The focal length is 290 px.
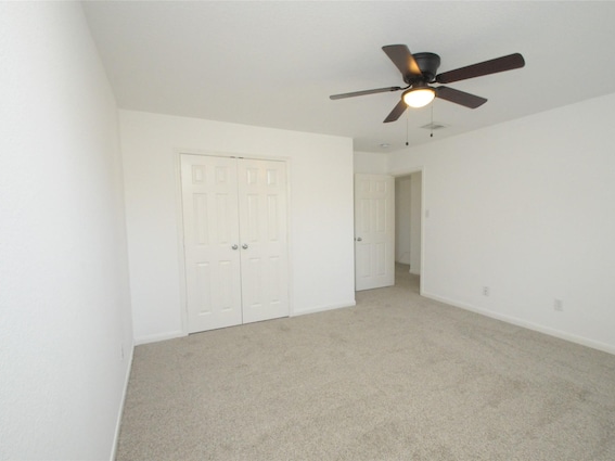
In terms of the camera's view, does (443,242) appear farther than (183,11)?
Yes

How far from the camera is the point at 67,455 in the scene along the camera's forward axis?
1.00m

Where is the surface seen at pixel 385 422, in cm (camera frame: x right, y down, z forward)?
(53, 128, 193)

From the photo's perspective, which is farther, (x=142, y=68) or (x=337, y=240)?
(x=337, y=240)

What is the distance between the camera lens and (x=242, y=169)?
364cm

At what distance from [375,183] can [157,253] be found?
3622 millimetres

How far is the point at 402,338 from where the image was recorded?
3.17 m

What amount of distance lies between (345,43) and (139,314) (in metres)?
3.23

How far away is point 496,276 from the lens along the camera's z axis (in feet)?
12.1

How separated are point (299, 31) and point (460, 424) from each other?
2.69 m

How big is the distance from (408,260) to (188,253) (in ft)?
18.3

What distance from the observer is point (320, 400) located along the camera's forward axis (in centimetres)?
219

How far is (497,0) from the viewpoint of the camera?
1489 millimetres

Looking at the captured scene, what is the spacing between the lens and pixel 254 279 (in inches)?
149

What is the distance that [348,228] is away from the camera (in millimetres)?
4320

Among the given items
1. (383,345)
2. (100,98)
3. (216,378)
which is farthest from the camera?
(383,345)

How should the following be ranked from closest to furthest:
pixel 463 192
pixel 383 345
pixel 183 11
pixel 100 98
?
pixel 183 11
pixel 100 98
pixel 383 345
pixel 463 192

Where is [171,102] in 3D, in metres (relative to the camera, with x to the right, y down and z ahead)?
(-1.29, -1.23, 2.90)

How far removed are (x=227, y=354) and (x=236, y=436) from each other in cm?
115

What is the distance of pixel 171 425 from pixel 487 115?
4131 mm

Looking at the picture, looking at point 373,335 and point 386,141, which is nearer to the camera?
point 373,335

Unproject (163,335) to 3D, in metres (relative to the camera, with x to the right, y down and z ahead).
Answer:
(-1.59, 1.17, 3.35)

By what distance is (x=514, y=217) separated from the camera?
346 cm
